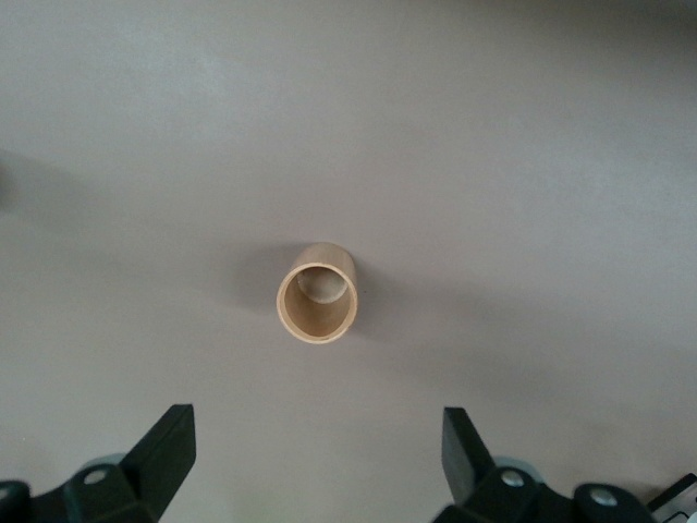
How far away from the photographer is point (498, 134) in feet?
1.617

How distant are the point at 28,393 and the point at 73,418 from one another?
68 millimetres

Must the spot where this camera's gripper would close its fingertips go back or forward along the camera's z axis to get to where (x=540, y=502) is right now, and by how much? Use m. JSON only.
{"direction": "back", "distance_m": 0.065}

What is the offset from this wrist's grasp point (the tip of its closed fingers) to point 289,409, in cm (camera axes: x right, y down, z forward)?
(-7.4, 14.1, 41.4)

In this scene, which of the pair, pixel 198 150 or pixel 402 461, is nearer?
pixel 198 150

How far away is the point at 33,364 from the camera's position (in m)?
0.563

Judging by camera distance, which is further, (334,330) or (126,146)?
(126,146)

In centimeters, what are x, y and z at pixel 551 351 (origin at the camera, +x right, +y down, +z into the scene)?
(26.6, 11.7, 55.6)

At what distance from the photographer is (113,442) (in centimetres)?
59.1

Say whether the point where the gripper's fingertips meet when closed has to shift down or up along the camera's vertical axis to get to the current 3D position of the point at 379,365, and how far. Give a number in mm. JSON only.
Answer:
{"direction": "down", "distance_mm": 77}

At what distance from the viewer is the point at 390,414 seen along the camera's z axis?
0.578 meters

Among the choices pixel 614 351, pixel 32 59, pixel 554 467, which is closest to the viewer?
pixel 32 59

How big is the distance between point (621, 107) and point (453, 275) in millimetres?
274

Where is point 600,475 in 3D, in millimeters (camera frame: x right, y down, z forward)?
(358, 305, 599)

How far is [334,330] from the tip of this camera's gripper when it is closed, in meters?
0.272

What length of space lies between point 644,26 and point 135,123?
58.9 cm

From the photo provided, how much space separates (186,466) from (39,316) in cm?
54.0

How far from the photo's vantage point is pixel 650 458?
0.591 meters

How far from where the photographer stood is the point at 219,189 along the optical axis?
51.0cm

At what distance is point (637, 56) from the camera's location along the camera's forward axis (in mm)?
473

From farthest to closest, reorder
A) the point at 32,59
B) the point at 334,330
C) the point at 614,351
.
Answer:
the point at 614,351 → the point at 32,59 → the point at 334,330

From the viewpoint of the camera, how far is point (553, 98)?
1.585 ft

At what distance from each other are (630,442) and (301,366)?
0.473m

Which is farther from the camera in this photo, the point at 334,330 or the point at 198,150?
the point at 198,150

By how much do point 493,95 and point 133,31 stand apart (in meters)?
0.415

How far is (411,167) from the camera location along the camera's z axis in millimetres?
502

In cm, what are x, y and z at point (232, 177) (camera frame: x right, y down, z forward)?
(-14.3, -10.4, 50.6)
